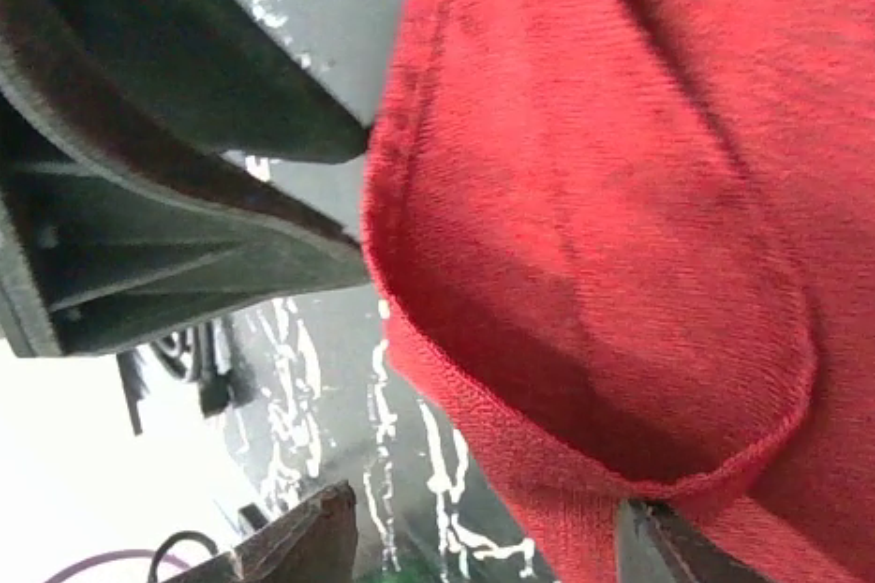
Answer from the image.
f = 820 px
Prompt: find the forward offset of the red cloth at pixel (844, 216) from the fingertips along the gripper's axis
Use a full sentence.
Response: The axial distance from the jaws to the red cloth at pixel (844, 216) is 1.8 cm.

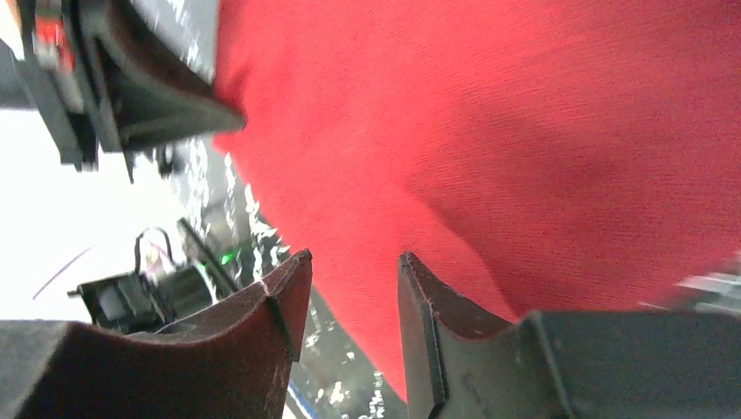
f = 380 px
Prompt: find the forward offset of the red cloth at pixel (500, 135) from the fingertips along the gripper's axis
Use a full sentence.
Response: The axial distance from the jaws to the red cloth at pixel (500, 135) is 2.2 cm.

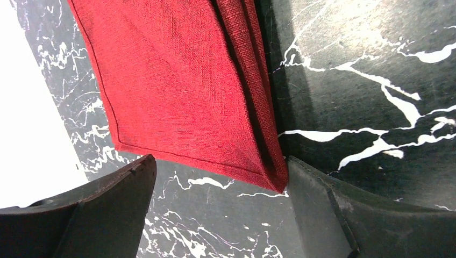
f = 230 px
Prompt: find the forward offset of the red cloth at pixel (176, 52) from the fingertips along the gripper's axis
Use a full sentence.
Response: The axial distance from the jaws to the red cloth at pixel (176, 52) is 6.7 cm.

